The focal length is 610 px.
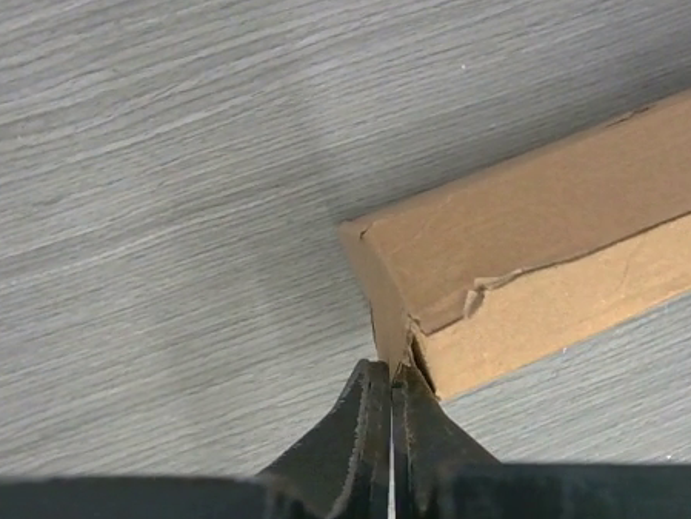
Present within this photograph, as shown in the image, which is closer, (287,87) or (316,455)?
(316,455)

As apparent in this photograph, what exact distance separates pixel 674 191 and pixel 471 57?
0.357 feet

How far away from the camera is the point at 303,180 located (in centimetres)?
24.3

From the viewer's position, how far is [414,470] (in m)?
0.081

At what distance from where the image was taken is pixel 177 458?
9.74 inches

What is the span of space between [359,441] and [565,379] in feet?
0.623

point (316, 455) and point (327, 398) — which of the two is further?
point (327, 398)

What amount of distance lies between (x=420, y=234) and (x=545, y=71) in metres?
0.117

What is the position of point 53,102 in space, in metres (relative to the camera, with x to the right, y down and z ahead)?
(-0.107, -0.057, 0.236)

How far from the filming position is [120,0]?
0.235 metres

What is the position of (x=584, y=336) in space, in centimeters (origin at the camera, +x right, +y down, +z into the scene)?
(6.7, 2.2, 16.4)

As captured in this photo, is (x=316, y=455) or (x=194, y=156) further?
(x=194, y=156)

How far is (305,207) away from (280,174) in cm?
1.6

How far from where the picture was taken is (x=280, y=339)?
24.7 centimetres

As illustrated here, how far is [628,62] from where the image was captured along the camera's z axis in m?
0.248

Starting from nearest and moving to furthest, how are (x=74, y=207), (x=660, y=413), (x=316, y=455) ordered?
(x=316, y=455)
(x=74, y=207)
(x=660, y=413)

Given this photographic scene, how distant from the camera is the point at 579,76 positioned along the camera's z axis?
0.247 m

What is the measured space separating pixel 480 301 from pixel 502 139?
111mm

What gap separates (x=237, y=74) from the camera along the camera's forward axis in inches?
9.42

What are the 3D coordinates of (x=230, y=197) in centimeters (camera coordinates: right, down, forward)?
(-4.4, -2.3, 24.2)

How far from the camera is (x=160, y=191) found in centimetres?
24.1

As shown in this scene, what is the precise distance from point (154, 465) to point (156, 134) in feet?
0.429

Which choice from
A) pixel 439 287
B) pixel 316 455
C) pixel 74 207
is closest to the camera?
pixel 316 455
